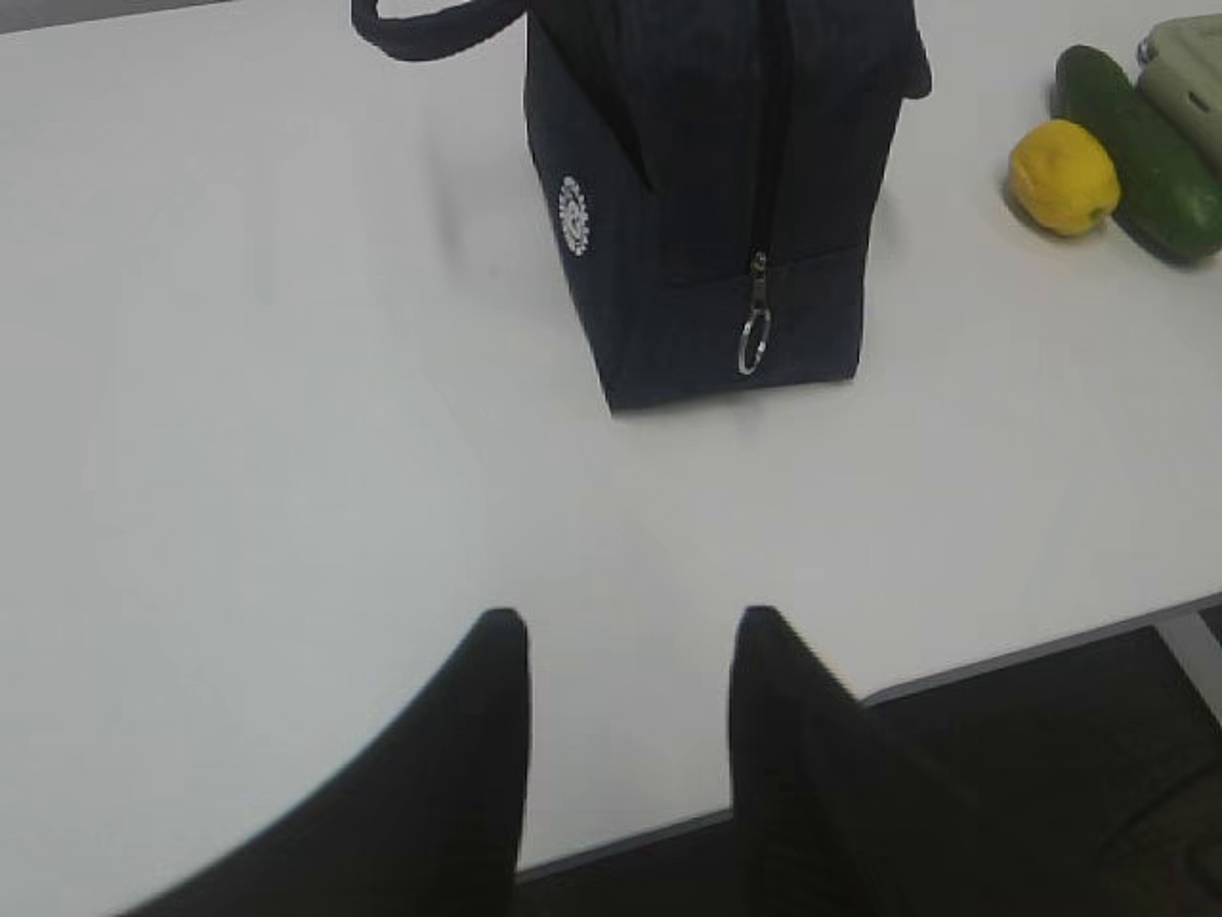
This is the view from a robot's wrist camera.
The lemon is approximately 60 millimeters in width.
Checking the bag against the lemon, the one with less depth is the bag.
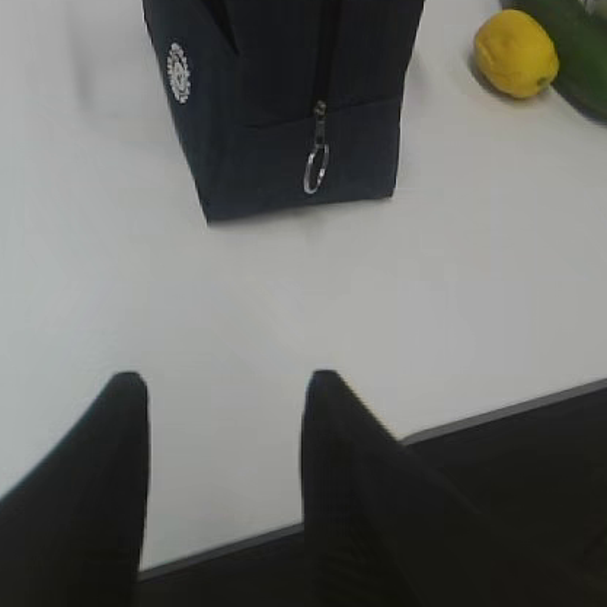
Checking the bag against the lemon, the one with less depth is the bag.
